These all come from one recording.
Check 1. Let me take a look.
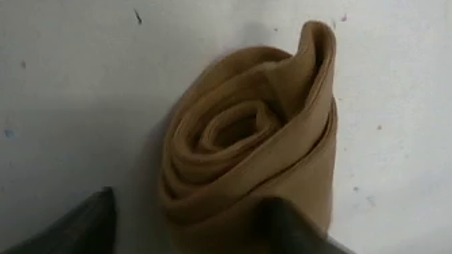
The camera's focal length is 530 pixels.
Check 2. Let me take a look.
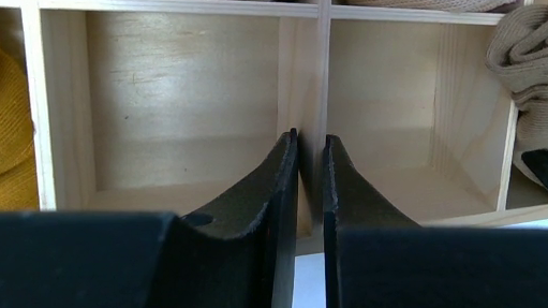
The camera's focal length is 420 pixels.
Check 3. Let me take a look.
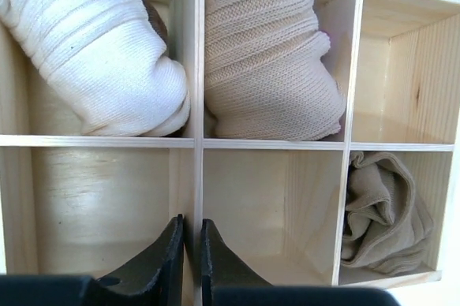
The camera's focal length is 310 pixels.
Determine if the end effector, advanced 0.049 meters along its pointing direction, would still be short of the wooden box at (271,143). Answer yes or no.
No
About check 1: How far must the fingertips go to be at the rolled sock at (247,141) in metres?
0.024
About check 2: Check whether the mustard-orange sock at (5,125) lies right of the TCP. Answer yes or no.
No
